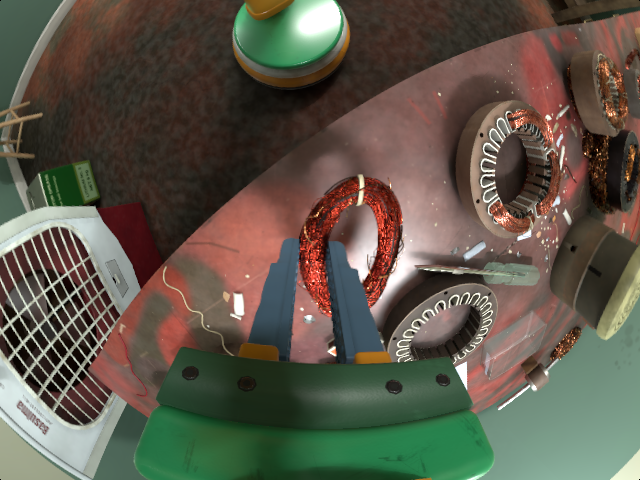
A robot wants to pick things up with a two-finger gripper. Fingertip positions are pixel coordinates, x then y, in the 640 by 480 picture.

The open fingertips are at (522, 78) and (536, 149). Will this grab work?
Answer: No

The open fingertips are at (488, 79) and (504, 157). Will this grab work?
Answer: Yes

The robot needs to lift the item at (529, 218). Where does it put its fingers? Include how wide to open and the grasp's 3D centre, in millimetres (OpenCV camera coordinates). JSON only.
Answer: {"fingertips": [[491, 241], [502, 191]], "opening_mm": 52, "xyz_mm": [173, -22, 189]}

